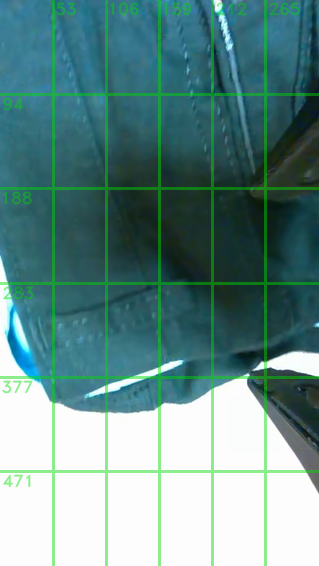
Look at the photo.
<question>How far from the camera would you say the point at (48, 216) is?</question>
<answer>9.7 cm</answer>
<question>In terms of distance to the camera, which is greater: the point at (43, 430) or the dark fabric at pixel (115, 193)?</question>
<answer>The point at (43, 430)</answer>
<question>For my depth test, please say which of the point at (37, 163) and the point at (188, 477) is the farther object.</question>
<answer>The point at (188, 477)</answer>
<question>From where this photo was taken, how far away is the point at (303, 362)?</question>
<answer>13.1 cm</answer>
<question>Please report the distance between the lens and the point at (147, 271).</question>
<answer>10.0 cm</answer>
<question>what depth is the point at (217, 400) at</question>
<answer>12.8 cm</answer>
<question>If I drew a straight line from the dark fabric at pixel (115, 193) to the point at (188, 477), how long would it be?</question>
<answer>12.4 cm</answer>
